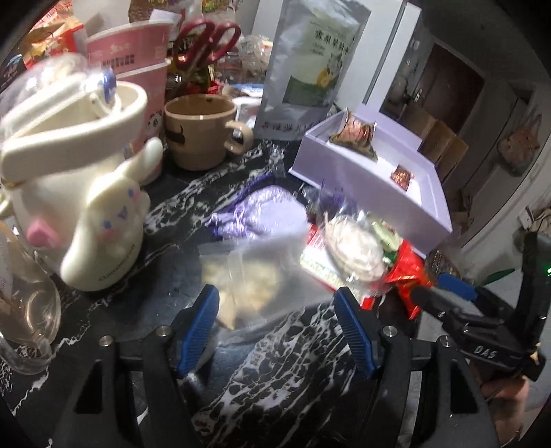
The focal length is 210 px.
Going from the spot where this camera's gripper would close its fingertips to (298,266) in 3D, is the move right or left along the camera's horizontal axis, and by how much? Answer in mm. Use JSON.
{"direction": "right", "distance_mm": 20}

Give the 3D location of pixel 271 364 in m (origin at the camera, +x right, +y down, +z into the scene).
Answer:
(-0.003, 0.094, 0.131)

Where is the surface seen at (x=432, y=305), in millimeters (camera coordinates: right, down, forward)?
(125, 57, 126)

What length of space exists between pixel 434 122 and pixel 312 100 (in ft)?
1.397

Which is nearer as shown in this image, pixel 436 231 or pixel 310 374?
pixel 310 374

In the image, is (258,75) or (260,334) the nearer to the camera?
(260,334)

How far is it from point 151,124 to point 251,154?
14.8 cm

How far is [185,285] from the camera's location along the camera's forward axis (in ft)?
0.503

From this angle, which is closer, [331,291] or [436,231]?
[331,291]

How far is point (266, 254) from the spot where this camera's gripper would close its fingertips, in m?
0.043

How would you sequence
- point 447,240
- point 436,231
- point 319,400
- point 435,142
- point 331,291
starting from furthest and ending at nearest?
1. point 447,240
2. point 435,142
3. point 436,231
4. point 331,291
5. point 319,400

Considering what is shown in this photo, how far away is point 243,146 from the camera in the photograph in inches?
8.24

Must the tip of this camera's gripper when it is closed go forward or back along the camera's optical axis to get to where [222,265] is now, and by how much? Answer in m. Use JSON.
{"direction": "forward", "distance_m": 0.036}

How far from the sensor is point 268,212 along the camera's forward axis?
16.7 centimetres

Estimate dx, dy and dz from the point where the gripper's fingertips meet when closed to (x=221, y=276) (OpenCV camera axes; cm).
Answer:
(-4.2, -0.1, 3.1)

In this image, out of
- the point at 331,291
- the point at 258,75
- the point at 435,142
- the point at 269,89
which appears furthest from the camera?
the point at 435,142

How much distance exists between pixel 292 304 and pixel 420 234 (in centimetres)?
18.5

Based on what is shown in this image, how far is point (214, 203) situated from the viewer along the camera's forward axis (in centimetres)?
21.1

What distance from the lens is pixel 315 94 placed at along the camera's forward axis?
279 millimetres

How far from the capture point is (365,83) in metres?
0.453

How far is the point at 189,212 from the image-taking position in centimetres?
19.6

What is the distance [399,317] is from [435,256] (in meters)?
1.189

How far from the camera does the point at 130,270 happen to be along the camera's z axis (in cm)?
14.6

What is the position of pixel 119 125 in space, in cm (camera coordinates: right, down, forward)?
(-6.6, -4.6, 6.3)

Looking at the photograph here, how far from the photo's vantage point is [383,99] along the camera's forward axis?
18.02 inches

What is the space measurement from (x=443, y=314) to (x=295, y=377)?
12.2cm

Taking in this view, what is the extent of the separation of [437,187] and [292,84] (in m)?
0.286
